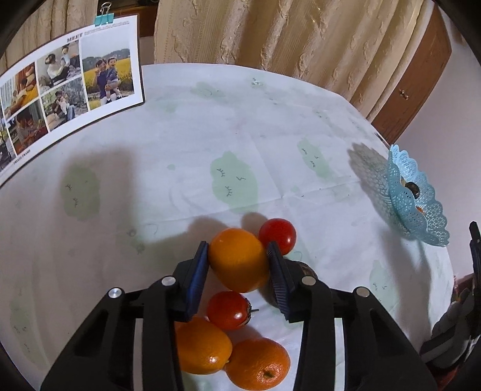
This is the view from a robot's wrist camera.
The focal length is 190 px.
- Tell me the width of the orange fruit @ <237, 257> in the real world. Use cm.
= 3.3
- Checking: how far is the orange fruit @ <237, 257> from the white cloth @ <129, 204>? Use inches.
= 4.0
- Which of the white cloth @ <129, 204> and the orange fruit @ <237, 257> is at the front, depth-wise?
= orange fruit
